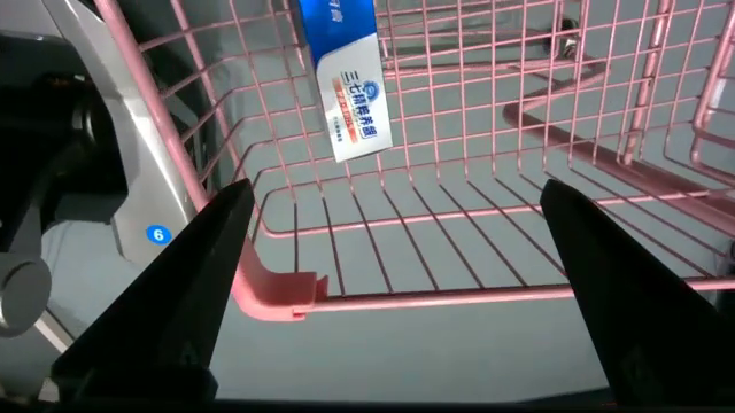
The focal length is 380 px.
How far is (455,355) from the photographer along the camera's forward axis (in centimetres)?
142.3

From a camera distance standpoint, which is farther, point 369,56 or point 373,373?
point 373,373

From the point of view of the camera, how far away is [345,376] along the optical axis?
1.440 metres

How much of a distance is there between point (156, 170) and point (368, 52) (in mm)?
636

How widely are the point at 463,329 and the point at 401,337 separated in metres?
0.224

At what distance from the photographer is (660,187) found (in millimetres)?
329

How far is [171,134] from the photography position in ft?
0.554

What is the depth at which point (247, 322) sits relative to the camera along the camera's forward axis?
1.209m

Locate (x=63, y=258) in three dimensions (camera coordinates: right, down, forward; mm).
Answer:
(-835, 142, 1059)

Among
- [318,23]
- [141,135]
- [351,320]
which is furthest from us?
[351,320]

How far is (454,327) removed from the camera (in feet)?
4.358

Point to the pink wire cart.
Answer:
(436, 298)

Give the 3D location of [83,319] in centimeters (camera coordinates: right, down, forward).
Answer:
(-90.9, 36.6, 123.5)

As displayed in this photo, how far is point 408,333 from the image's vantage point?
1.323 metres

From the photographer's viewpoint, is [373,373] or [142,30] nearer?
[142,30]

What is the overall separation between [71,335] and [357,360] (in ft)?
3.248

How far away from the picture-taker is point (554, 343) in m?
1.440

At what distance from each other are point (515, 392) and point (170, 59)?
176.0 centimetres
